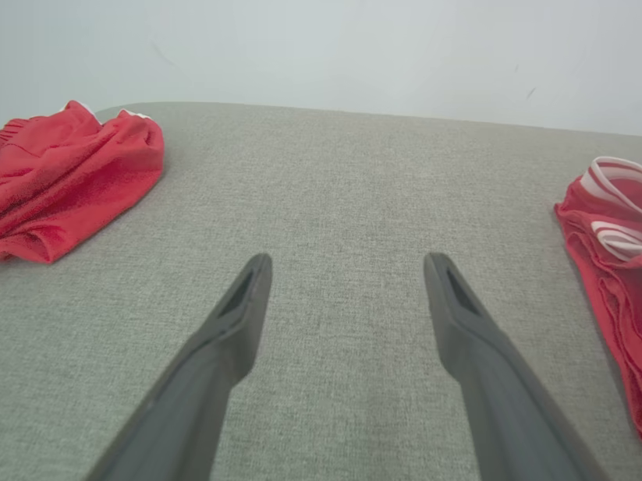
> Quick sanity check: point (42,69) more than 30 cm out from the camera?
yes
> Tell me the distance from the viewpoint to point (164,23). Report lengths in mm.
roughly 584 mm
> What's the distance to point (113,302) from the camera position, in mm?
roughly 212 mm
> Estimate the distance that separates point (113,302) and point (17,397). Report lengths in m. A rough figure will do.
roughly 0.06 m
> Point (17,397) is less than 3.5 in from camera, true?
no
